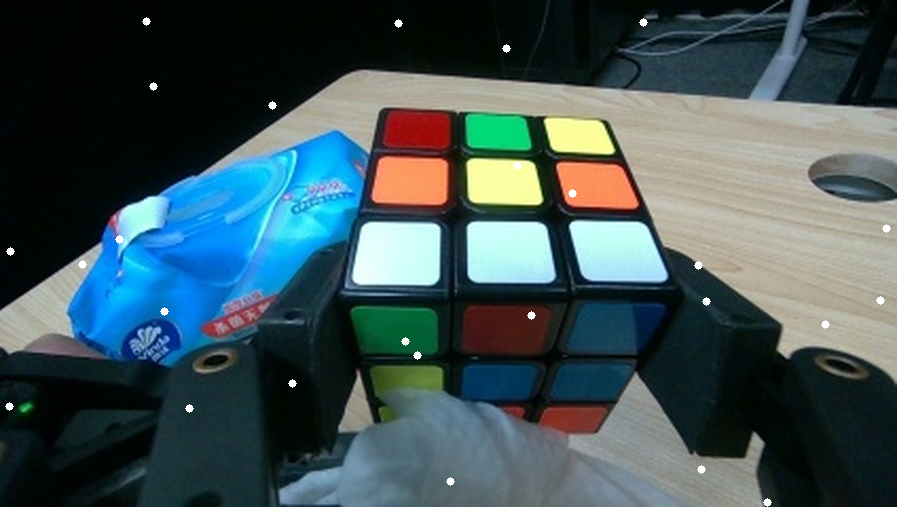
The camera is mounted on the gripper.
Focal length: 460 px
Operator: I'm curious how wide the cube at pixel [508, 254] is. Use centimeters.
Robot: 5.6 cm.
